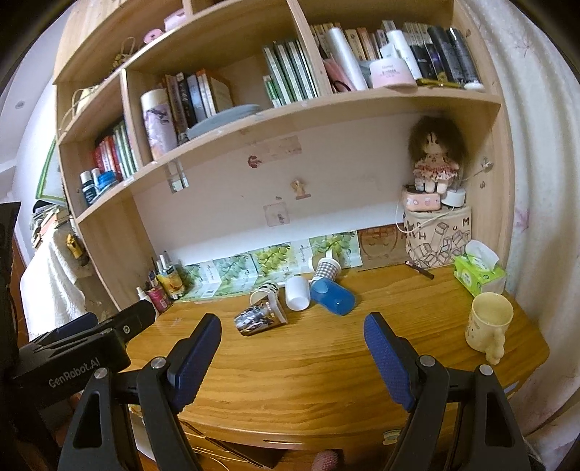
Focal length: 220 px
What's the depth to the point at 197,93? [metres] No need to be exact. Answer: 0.40
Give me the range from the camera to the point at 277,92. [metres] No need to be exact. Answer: 0.43
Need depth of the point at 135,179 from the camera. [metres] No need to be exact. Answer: 0.37
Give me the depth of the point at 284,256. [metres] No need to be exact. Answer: 0.75
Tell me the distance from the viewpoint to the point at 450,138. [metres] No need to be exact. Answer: 0.42
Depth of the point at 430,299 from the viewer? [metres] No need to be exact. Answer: 0.46
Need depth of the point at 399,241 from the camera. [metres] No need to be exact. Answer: 0.68
